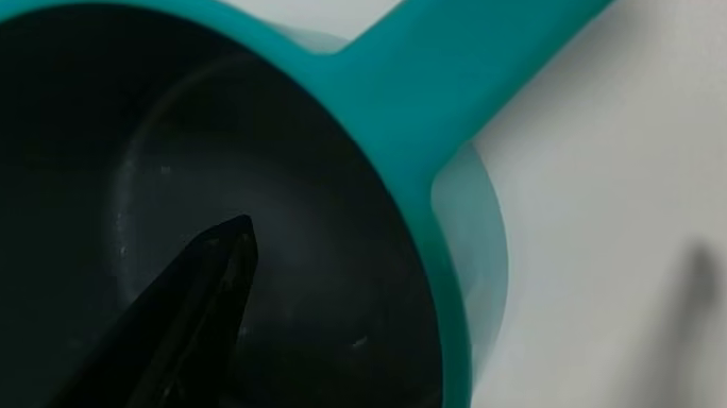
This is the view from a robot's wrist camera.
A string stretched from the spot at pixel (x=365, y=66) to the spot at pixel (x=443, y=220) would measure 0.024 meters.
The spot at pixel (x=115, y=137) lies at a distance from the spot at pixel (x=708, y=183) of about 0.136 meters.
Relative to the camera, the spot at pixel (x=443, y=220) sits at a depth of 0.097 meters.
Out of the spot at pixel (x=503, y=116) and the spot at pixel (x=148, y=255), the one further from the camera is the spot at pixel (x=148, y=255).
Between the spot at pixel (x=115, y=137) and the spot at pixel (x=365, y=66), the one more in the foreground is the spot at pixel (x=365, y=66).
